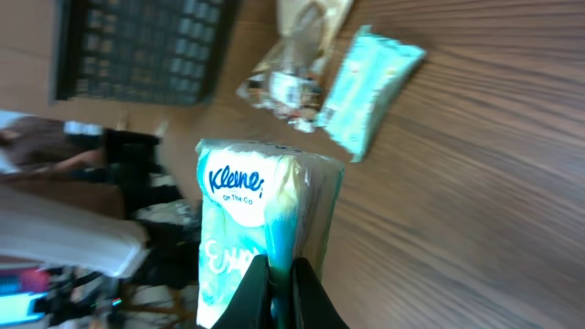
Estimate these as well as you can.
What is the longest measurement of the teal packet at pixel column 380, row 60? Report lengths in centimeters. Just the number.
11.8
Can you estimate how wide the teal packet at pixel column 380, row 60 actually is? Report lengths in centimeters. Just the number.
6.6
